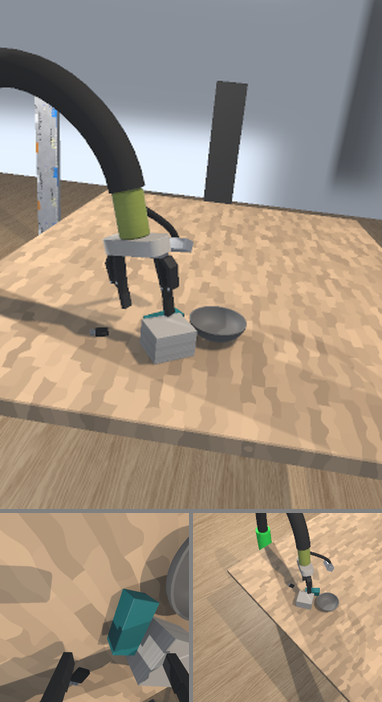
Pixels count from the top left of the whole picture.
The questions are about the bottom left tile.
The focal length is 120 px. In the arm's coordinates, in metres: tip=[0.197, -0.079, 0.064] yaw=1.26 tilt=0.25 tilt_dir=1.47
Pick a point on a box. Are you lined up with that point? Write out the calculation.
Box: pixel (158, 649)
Spot straight below the gripper: (116, 651)
Offset right in the picture ≈ 0.044 m
Offset up in the picture ≈ 0.003 m
Picture right, in the arm's axes = (cos(yaw), sin(yaw)) = (cos(1.26), sin(1.26)) = (0.306, 0.952)
Picture up, in the arm's axes = (-sin(yaw), cos(yaw)) = (-0.952, 0.306)
Move = offset right × picture right + offset up × picture up = 0.044 × (0.306, 0.952) + 0.003 × (-0.952, 0.306) = (0.011, 0.043) m
New position = tip + move = (0.197, -0.079) + (0.011, 0.043) = (0.208, -0.036) m
Length of the move = √(0.011² + 0.043²) = 0.044 m
Lined up (within 0.02 m)? 0.044 ≥ 0.02, so no
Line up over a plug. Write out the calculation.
Plug: pixel (79, 676)
Spot straight below the gripper: (116, 651)
Offset right in the picture ≈ -0.047 m
Offset up in the picture ≈ -0.061 m
Picture right, in the arm's axes = (cos(yaw), sin(yaw)) = (cos(1.26), sin(1.26)) = (0.306, 0.952)
Picture up, in the arm's axes = (-sin(yaw), cos(yaw)) = (-0.952, 0.306)
Move = offset right × picture right + offset up × picture up = -0.047 × (0.306, 0.952) + (-0.061) × (-0.952, 0.306) = (0.044, -0.063) m
New position = tip + move = (0.197, -0.079) + (0.044, -0.063) = (0.241, -0.142) m
Length of the move = √(0.044² + (-0.063)²) = 0.077 m
Lined up before the move (within 0.02 m)? 0.077 ≥ 0.02, so no
